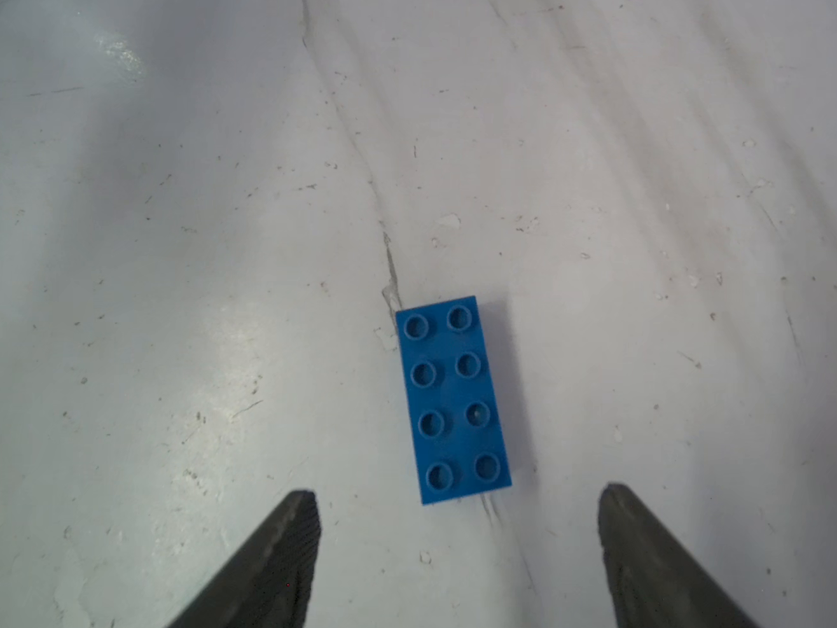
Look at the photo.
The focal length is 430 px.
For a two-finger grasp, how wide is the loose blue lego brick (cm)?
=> around 3.1cm
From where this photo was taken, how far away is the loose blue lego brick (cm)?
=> around 15.5cm
